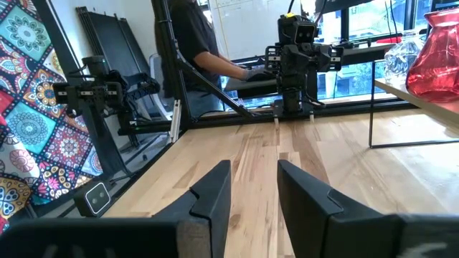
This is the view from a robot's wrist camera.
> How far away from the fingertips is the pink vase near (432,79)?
29.4 cm away.
